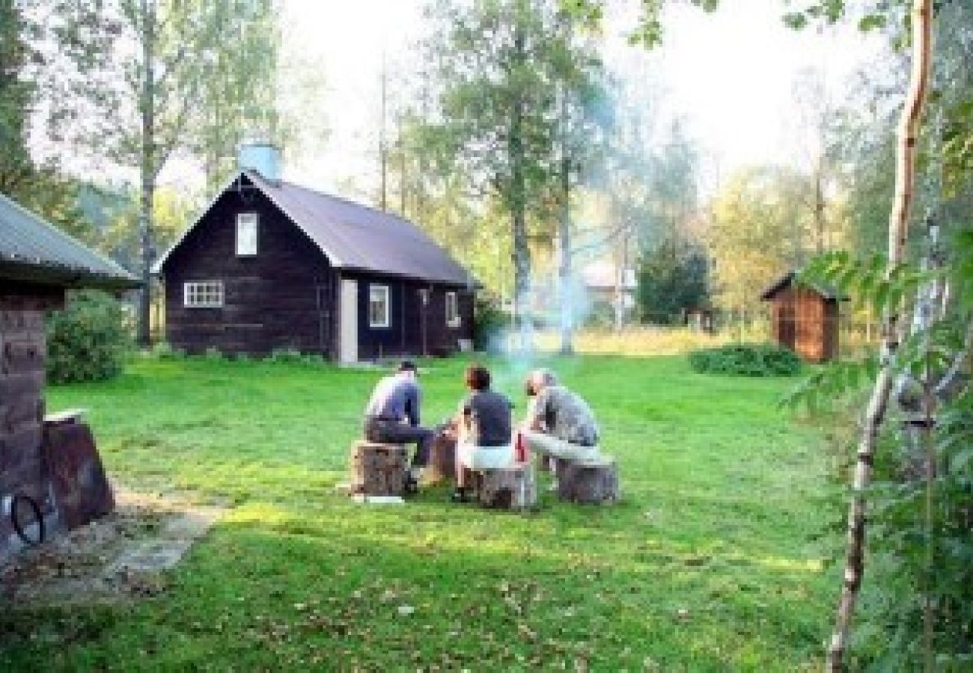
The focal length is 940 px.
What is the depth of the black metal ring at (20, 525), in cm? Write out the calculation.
Opposite edges: (23, 495), (31, 544)
Physical size ≈ 35.9 cm
Size in the image = √((31 - 23)² + (544 - 495)²) = 50 px
Distance from the camera = focal length × physical size / size in the image = 940 × 35.9 / 50 = 674.9 cm
